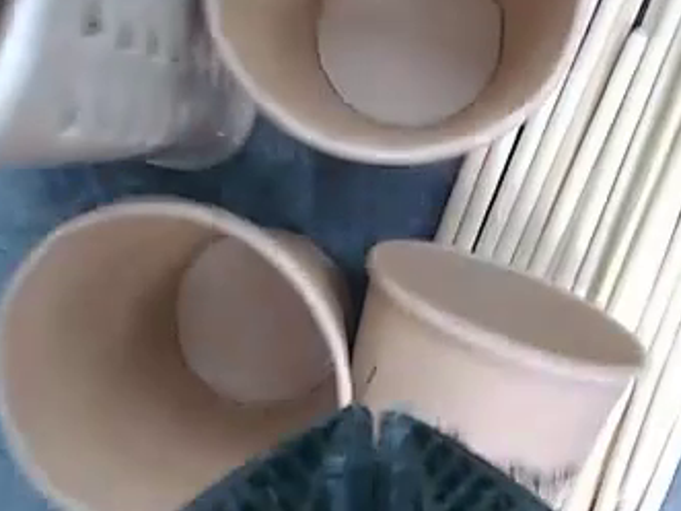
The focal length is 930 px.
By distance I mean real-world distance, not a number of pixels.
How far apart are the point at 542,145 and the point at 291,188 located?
0.074 meters

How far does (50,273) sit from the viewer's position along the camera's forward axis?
20.2 centimetres

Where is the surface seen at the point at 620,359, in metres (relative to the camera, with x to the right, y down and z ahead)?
(0.063, 0.024, 0.205)

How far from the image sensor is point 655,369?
0.262 metres

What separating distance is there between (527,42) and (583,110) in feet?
0.151

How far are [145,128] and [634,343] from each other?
124 millimetres

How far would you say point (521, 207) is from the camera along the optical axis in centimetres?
26.1

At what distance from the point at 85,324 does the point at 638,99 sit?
0.158 metres

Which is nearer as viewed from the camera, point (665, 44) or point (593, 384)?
point (593, 384)

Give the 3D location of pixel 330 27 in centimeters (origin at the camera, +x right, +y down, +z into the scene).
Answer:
(-0.3, -6.4, 26.5)

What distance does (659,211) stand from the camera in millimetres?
255

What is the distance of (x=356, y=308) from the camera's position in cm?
27.3

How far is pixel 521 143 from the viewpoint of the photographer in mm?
260

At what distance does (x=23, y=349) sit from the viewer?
20.6cm

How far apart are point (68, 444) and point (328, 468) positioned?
114 millimetres

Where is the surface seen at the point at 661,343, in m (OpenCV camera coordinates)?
(0.093, 0.025, 0.261)

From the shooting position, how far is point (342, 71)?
0.876 ft

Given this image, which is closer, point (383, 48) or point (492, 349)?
point (492, 349)

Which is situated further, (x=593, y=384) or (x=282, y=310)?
(x=282, y=310)

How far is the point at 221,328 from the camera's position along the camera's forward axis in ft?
0.918

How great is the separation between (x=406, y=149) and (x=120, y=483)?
101mm
